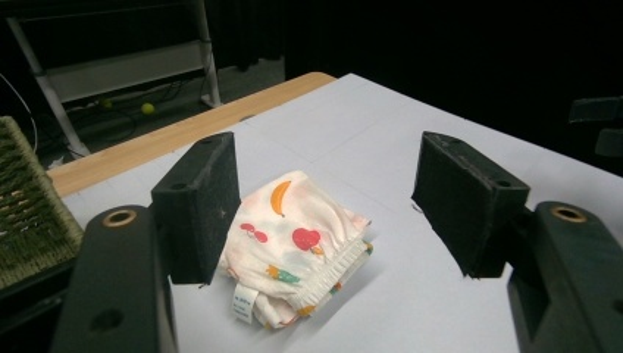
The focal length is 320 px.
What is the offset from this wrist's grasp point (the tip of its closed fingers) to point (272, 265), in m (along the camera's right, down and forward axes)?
(-0.038, 0.080, 0.165)

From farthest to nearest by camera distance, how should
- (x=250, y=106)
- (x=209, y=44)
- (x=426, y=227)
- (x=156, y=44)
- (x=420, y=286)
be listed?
(x=209, y=44), (x=156, y=44), (x=250, y=106), (x=426, y=227), (x=420, y=286)

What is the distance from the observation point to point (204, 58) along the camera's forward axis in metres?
1.750

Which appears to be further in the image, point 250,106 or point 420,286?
point 250,106

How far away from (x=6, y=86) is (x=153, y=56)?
58.2 cm

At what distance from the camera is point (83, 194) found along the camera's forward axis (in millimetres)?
367

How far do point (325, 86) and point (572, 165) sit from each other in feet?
1.368

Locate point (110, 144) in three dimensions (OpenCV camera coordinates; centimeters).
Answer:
(-99.5, -15.8, 156.9)

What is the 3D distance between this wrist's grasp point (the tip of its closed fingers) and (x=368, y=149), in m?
0.367

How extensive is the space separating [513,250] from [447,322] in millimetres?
233

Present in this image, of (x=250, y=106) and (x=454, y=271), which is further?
(x=250, y=106)

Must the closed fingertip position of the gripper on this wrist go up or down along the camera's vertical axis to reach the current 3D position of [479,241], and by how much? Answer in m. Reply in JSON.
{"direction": "down", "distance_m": 0.021}

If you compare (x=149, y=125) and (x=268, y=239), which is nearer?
(x=268, y=239)

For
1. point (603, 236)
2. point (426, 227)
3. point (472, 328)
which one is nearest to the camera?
point (603, 236)

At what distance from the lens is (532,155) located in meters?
0.470

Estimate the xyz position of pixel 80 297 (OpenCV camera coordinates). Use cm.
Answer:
(-3.8, 2.0, 5.2)

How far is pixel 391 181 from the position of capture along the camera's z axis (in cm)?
41.1

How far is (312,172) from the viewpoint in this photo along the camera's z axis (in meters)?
0.417

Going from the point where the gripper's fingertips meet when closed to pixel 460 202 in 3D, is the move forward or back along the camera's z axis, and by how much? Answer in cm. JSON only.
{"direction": "back", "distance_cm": 2.0}

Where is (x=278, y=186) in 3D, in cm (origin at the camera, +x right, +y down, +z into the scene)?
(-3.8, 1.1, 36.7)

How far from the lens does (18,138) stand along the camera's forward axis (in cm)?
24.3

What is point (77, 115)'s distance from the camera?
1766 millimetres

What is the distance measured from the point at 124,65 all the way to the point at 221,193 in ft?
5.718

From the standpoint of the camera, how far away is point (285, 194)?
36.2 centimetres

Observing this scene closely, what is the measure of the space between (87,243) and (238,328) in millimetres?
224

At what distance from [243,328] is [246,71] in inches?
91.38

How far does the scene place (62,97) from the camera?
1.395 metres
